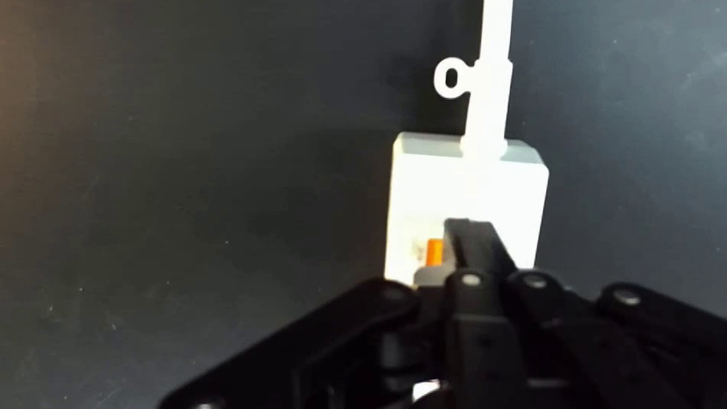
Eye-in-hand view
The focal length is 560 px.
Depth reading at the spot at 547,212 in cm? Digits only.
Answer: 22.4
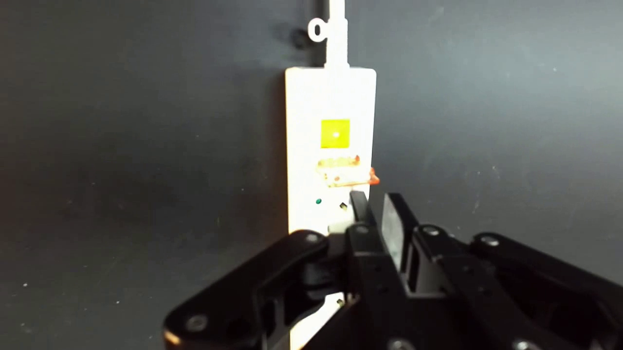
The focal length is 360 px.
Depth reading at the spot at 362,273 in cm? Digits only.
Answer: 9.5
